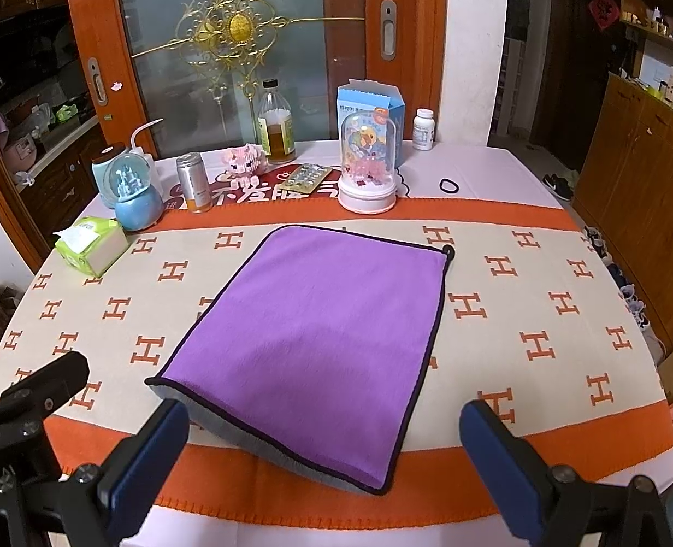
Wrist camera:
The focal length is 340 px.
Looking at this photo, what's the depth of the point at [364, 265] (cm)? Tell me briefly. In camera coordinates, the point at [364, 265] has a depth of 48.4cm.
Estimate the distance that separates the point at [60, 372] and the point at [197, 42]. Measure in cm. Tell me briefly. The distance of the point at [60, 372] from the point at [197, 42] is about 87.7cm.
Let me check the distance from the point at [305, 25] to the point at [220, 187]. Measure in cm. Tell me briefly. From the point at [305, 25] to the point at [220, 187] it is 46.3cm.
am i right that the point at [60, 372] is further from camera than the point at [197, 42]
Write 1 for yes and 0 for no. 0
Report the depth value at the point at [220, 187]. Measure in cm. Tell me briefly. The point at [220, 187] is at a depth of 68.0cm.
